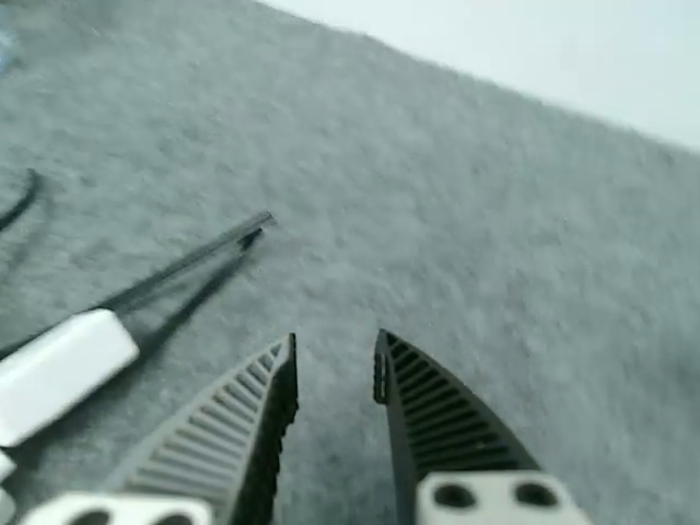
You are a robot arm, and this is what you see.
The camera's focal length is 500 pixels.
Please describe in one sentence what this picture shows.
Two dark, ribbed gripper fingers extend over a grey, textured surface, with a white block-like object and thin dark pieces lying to the left.

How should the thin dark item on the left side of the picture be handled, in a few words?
Gently, without bending it.

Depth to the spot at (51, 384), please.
approximately 0.135 m

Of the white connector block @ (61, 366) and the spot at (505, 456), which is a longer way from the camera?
the white connector block @ (61, 366)

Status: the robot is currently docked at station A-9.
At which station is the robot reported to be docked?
Station A-9

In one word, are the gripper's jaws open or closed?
Open

